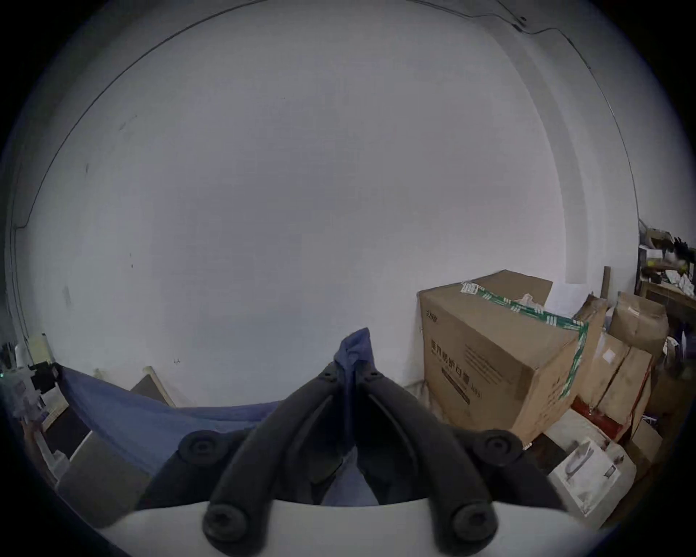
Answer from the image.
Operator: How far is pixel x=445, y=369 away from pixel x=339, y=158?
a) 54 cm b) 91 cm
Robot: b)
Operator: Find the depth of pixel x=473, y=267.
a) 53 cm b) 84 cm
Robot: b)
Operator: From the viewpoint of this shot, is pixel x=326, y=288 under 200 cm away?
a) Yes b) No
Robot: a)
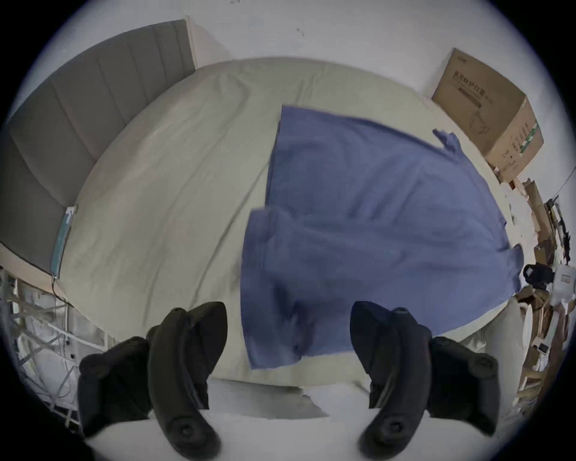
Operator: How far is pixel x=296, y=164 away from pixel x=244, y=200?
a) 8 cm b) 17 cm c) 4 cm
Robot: a)
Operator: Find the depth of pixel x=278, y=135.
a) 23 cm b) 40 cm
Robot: a)
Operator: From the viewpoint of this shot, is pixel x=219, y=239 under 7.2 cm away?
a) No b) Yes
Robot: a)
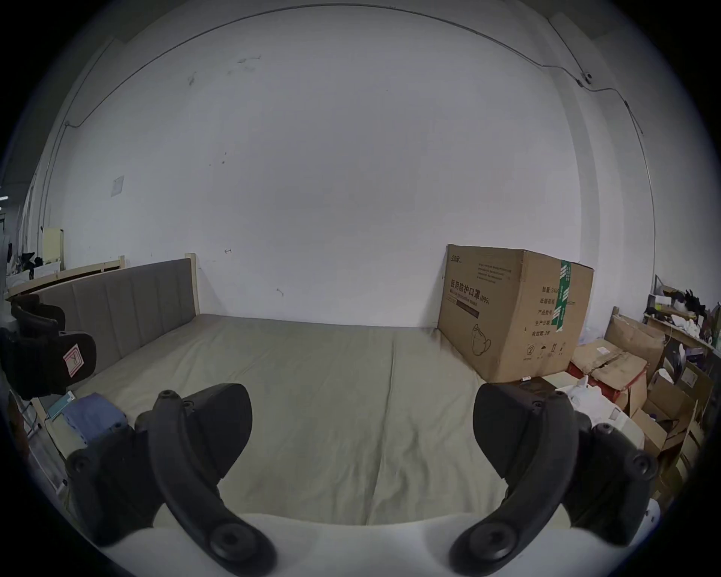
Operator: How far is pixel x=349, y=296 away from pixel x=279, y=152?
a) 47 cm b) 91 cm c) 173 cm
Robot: b)
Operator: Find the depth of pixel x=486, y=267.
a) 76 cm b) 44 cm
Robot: a)
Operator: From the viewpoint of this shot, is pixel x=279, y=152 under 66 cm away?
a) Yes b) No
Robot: b)
